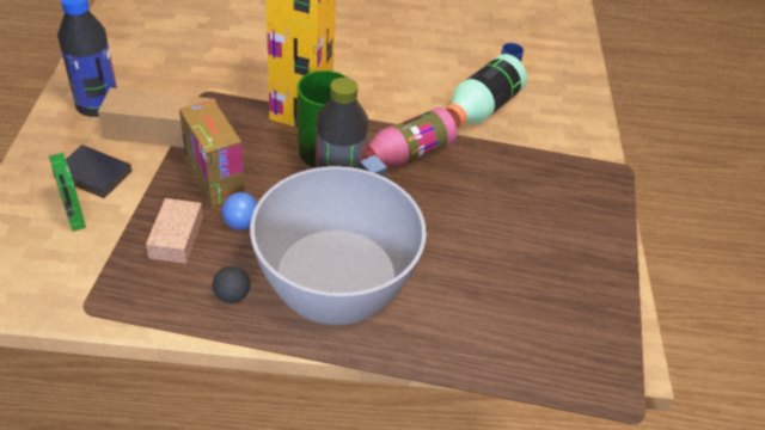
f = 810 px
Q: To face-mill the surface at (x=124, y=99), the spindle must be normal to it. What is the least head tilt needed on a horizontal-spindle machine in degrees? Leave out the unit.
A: 90
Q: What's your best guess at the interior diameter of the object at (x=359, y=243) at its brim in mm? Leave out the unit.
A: 175
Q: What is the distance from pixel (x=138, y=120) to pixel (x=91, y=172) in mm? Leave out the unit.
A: 87
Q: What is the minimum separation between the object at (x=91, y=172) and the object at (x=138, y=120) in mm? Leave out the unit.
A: 30
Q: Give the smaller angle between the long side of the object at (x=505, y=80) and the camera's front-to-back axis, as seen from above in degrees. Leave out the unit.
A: 35
